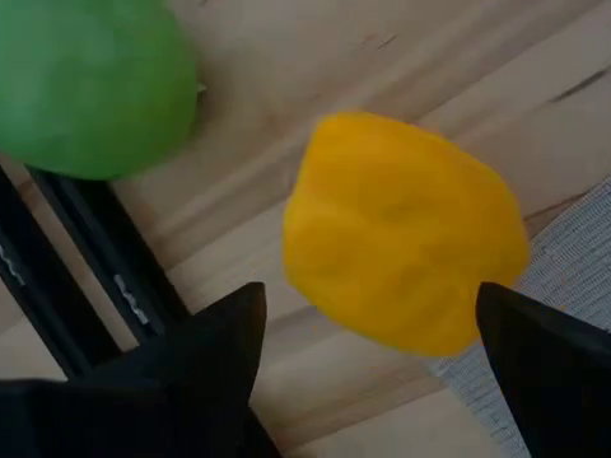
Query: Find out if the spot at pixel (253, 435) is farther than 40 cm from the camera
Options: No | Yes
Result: No
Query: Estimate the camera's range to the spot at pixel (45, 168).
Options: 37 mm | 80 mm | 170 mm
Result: 170 mm
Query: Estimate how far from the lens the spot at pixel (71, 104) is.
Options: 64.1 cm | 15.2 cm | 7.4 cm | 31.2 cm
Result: 15.2 cm
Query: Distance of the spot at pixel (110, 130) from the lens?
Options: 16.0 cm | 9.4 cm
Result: 16.0 cm
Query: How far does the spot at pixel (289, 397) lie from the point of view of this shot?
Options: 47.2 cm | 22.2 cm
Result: 22.2 cm
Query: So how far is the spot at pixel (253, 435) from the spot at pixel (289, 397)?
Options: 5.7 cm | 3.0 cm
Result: 3.0 cm
